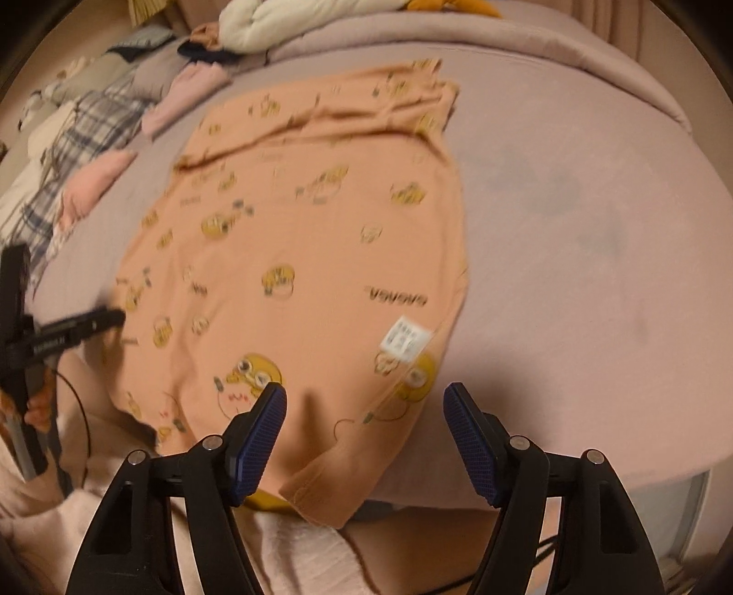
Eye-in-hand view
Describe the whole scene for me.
A peach-orange cloth item printed with yellow cartoon ducks is spread out on a bed with a pale mauve cover. Other clothes and bedding are piled along the left and far side, including a plaid piece and some pink ones. Two black gripper fingers reach in from the bottom, and another black device is at the left edge.
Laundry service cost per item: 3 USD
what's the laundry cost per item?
3 USD
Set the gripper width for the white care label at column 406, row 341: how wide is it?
Approximately 0.019 m.
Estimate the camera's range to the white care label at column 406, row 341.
Approximately 0.132 m.
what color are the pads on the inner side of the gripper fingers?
dark blue-purple
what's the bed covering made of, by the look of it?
fabric
